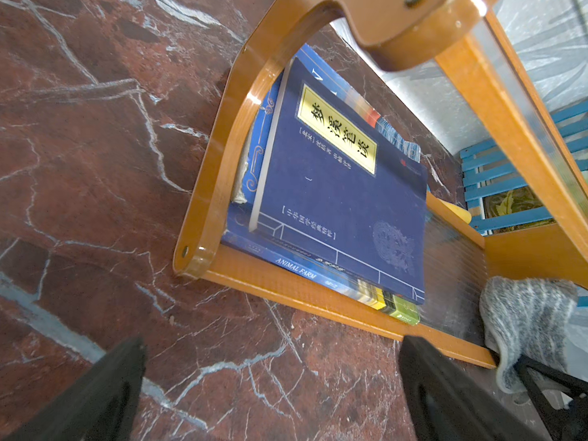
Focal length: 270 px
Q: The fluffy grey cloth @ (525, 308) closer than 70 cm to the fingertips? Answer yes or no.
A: Yes.
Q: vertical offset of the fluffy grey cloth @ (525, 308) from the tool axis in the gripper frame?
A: Down by 19.1 cm.
